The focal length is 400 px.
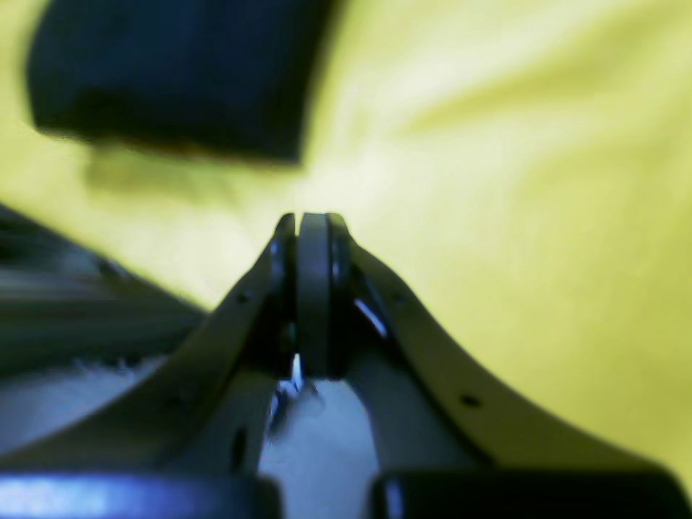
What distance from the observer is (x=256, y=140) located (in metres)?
0.263

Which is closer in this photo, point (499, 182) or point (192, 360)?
point (192, 360)

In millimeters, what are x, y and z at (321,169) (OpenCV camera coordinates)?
(-16, -60, 261)

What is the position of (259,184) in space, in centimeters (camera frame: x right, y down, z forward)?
(-6.0, -5.1, 26.6)

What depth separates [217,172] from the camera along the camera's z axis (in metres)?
0.272

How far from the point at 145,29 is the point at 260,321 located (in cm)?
29.7

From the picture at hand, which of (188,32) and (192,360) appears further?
(188,32)

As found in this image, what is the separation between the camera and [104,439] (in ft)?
0.152

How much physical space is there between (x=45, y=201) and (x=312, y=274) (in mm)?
311

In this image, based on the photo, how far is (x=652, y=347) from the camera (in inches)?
8.82

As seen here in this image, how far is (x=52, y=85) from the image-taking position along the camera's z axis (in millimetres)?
287

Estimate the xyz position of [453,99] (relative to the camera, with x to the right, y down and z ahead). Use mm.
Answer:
(66, -100, 252)

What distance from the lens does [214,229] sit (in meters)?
0.269

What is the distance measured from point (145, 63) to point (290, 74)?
0.358 ft

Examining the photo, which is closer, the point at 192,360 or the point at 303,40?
the point at 192,360

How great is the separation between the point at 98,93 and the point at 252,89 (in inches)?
4.76

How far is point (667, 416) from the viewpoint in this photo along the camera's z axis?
0.723ft

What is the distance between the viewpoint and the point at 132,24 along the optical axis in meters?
0.280

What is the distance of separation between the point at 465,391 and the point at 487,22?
26.5 centimetres

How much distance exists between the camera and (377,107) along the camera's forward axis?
0.848ft

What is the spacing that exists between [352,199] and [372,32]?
0.114 meters
